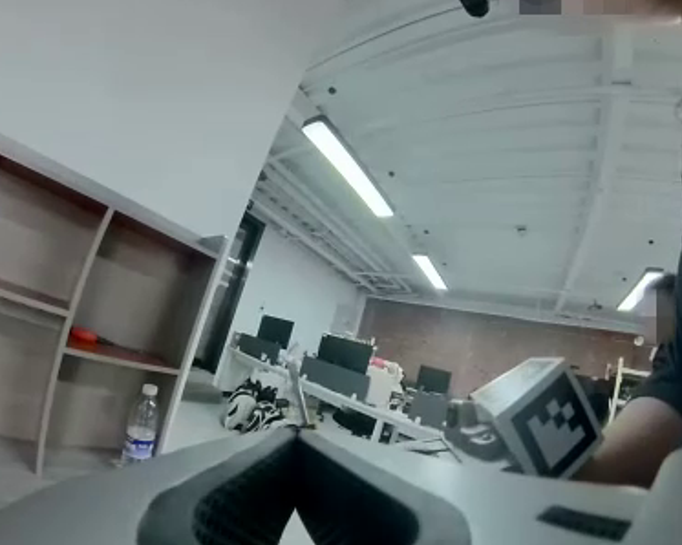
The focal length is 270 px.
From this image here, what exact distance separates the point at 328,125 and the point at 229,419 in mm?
2793

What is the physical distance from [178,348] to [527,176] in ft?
9.337

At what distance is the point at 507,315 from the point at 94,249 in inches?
210.79

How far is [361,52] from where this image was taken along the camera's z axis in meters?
1.657

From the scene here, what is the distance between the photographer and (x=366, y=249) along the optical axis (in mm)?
4460

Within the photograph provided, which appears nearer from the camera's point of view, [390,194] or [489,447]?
[489,447]

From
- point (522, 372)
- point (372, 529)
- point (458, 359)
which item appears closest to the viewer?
point (372, 529)

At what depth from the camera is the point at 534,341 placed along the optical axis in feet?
13.698

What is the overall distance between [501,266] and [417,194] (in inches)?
72.22

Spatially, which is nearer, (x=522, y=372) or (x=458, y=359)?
(x=522, y=372)

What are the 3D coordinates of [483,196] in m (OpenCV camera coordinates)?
(1.448, -0.775, 2.702)

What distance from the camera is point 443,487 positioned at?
0.196 ft

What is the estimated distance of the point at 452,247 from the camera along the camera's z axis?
3836 mm

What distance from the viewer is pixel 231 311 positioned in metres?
3.652

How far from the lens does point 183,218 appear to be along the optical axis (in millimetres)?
627

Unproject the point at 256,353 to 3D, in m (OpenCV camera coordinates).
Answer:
(-1.055, 1.035, 3.275)

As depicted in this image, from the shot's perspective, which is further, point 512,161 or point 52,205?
point 512,161

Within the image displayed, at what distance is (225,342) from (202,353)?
0.372m

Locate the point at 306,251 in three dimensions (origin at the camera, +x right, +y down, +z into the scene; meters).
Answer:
(-0.600, -0.374, 4.799)

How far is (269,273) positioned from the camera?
13.719ft

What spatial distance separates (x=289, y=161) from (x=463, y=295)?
383.6 cm

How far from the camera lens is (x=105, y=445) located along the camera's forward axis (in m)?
0.438

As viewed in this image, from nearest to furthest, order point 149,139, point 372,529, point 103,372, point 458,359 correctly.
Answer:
point 372,529, point 103,372, point 149,139, point 458,359
